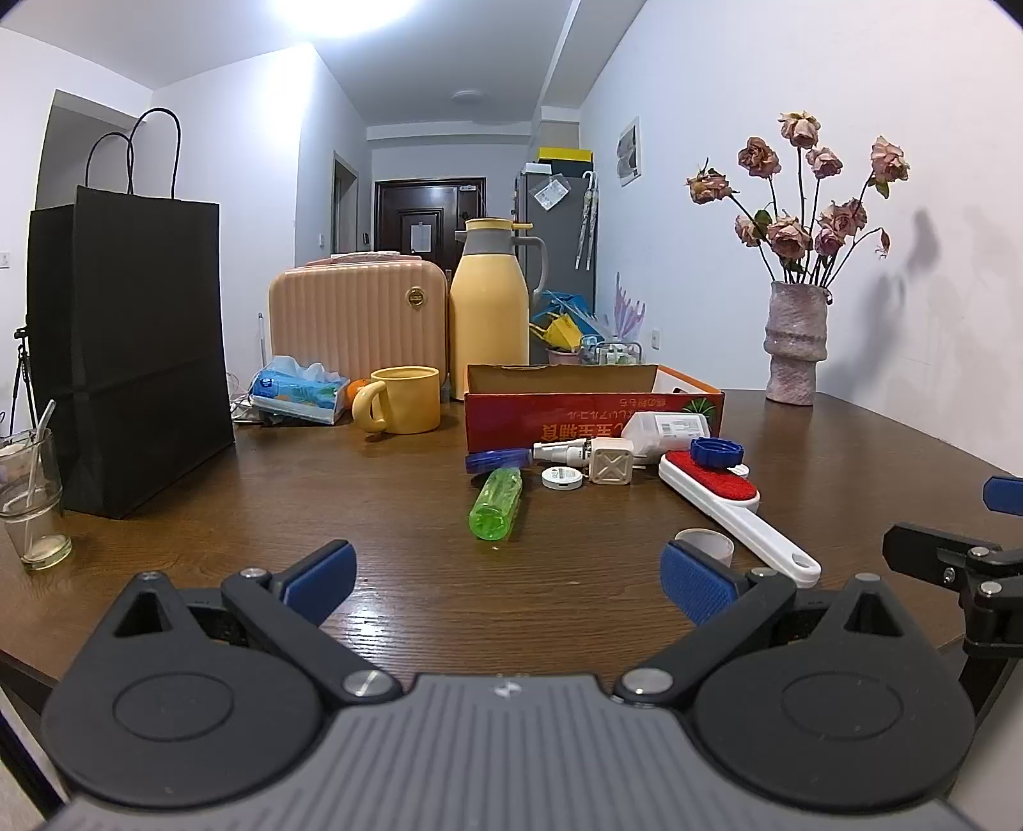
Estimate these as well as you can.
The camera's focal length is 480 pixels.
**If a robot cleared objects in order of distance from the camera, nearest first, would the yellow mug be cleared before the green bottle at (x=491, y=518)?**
no

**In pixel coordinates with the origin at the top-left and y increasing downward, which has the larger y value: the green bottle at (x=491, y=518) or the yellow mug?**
the green bottle

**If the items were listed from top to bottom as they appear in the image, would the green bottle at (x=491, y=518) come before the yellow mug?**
no

